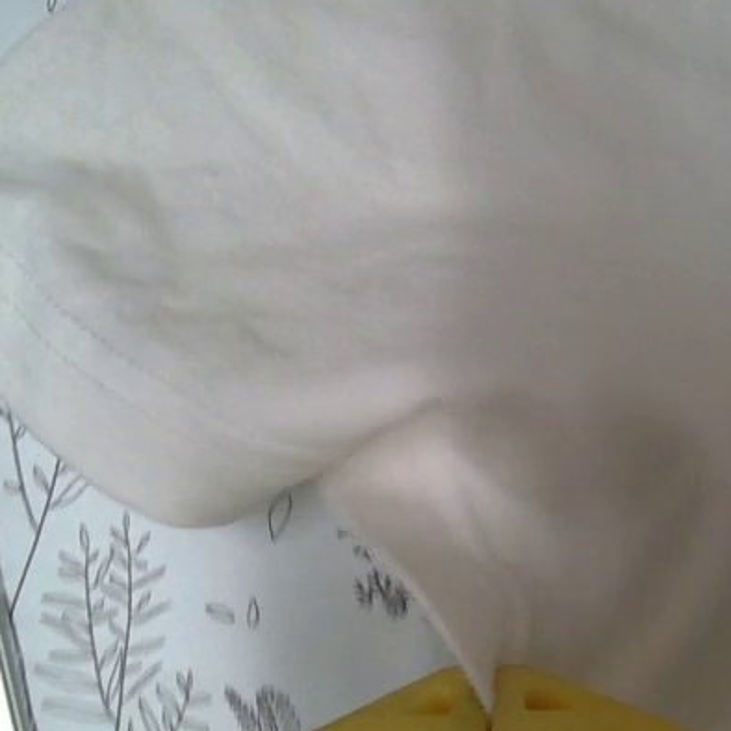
### If the two vertical halves of the frame changed places, would the sleeve hem at (47, 353) be found to the left of the centre line?
no

### If a spotlight crossed the photo starting at the left edge, would it light the sleeve hem at (47, 353) before or after lighting the centre?
before

### The cream shirt at (620, 316) sits toward which compass direction, east or west, if this photo was taken with the camera level and looking north?
east

